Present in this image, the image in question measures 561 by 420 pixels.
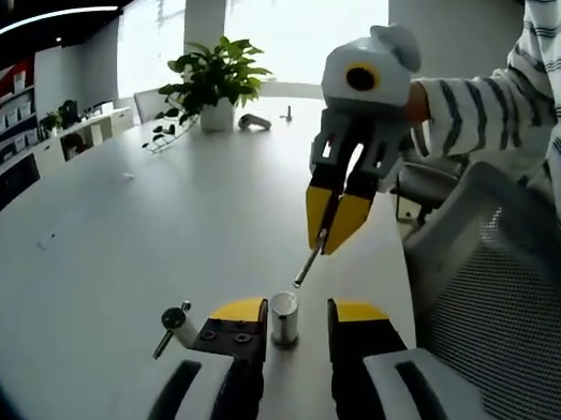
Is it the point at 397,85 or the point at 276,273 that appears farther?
the point at 276,273

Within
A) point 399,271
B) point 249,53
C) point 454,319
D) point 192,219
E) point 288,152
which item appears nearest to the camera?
point 454,319

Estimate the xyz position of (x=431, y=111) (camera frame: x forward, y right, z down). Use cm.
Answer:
(19.7, 17.0, -11.0)

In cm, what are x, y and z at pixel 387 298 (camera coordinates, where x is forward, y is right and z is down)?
(21.6, 11.6, 9.8)

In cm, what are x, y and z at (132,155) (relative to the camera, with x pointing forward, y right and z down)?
(59.9, -47.5, -16.5)

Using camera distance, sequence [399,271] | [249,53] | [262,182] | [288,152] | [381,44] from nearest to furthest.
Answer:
[381,44], [399,271], [262,182], [288,152], [249,53]

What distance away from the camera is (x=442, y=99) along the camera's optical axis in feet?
0.613

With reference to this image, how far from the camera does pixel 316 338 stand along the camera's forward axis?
18.4 centimetres

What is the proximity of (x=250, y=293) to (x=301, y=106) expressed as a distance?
134.2cm

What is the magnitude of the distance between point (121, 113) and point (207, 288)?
321.3cm

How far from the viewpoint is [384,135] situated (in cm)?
16.8

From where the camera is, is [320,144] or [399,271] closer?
[320,144]

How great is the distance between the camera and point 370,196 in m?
0.154

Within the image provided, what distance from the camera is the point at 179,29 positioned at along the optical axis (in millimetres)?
2145

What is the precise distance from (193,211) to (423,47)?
8.353ft

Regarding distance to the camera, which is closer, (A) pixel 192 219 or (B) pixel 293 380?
(B) pixel 293 380

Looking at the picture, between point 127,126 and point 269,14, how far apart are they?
2.306m

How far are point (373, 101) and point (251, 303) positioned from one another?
0.169 m

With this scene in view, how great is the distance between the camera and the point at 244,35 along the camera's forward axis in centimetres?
200.4

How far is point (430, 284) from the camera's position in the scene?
8.59 inches

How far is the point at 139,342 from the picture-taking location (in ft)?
0.537

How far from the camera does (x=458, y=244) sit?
0.200 m

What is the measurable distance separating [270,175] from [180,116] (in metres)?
0.435
